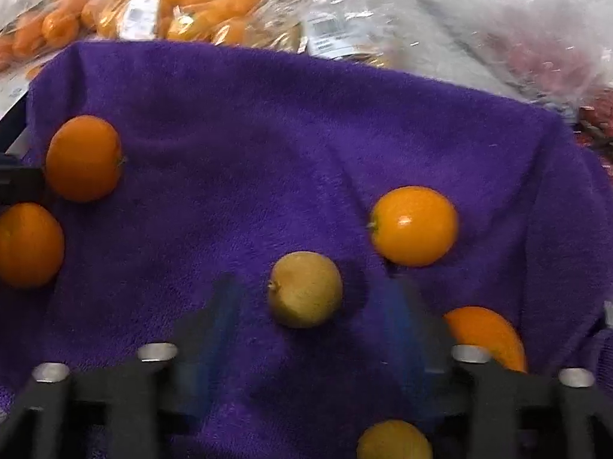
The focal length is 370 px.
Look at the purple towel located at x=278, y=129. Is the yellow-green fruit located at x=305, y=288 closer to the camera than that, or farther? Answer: closer
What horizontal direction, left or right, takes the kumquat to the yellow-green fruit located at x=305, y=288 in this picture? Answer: left
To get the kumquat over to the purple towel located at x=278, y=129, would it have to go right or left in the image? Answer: left
